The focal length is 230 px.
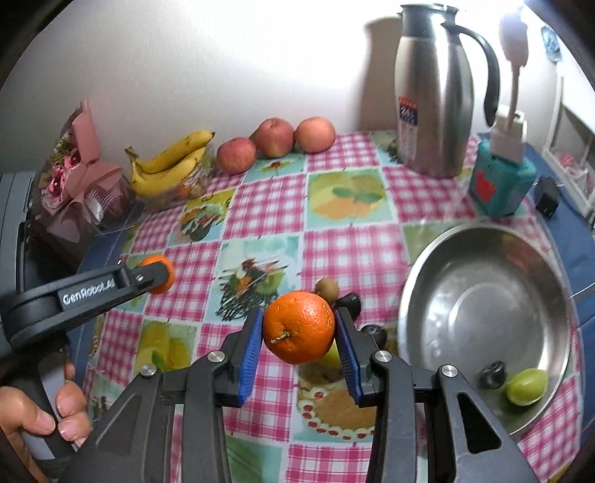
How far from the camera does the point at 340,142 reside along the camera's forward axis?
0.404 metres

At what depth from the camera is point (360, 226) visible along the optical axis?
0.282 metres

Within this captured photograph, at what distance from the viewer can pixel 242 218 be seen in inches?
13.52

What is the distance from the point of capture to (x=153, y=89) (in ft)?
1.072

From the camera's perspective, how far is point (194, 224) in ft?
1.205

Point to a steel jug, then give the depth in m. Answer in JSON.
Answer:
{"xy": [435, 96], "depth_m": 0.201}

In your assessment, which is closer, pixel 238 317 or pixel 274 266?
pixel 238 317

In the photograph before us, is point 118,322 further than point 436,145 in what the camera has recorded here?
Yes

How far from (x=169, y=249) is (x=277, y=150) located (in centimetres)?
26.9

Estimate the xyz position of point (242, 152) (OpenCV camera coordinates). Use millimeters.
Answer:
(-101, -194, 389)

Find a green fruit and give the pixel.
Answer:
(526,386)

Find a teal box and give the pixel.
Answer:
(502, 185)

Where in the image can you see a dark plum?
(492, 374)

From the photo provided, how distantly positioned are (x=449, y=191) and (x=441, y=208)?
44 mm

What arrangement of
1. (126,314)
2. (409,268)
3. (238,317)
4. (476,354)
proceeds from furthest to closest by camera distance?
1. (126,314)
2. (238,317)
3. (409,268)
4. (476,354)

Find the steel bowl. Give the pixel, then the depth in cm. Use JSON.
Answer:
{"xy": [412, 293], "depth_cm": 18.9}

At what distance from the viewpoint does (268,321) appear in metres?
0.107

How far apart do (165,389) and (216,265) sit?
0.858ft

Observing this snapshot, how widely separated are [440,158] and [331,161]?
0.609 feet

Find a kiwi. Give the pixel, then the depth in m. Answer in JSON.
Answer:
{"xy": [327, 289], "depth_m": 0.224}

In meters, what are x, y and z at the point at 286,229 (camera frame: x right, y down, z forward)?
(-0.014, -0.036, 0.310)

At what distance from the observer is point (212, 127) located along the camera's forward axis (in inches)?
16.52

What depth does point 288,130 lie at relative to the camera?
385 mm
